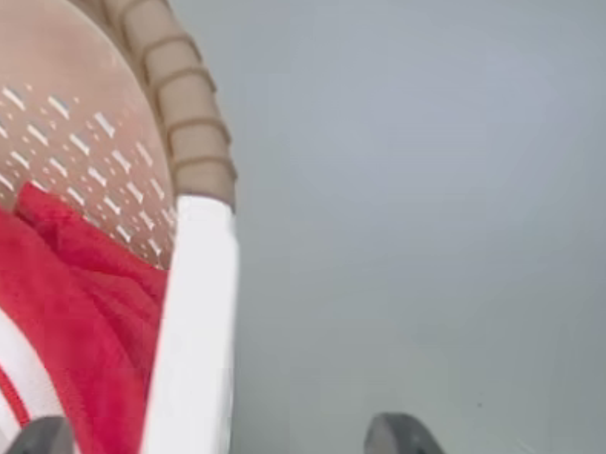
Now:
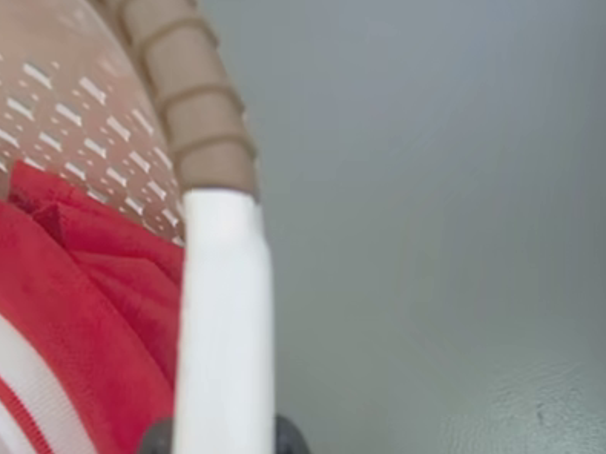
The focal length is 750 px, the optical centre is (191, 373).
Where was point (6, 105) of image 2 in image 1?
[26, 129]
